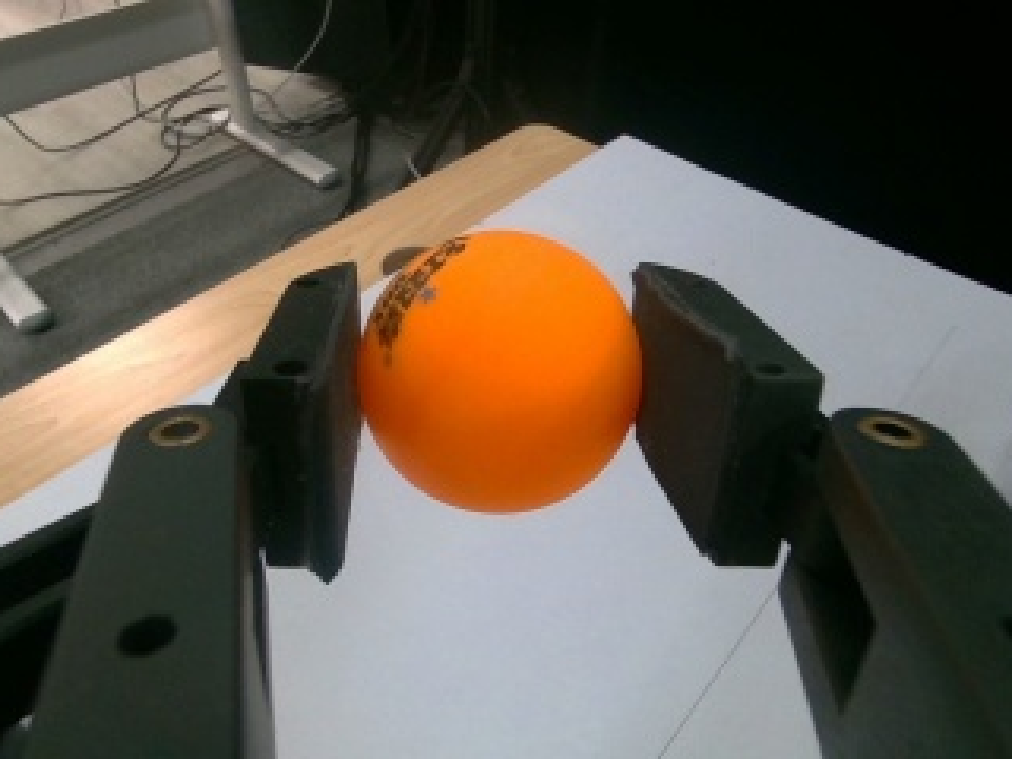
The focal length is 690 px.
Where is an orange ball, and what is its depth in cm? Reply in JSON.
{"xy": [501, 368], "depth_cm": 9.8}
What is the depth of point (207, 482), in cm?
6.8
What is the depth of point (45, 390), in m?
0.427
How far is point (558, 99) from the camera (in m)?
1.603
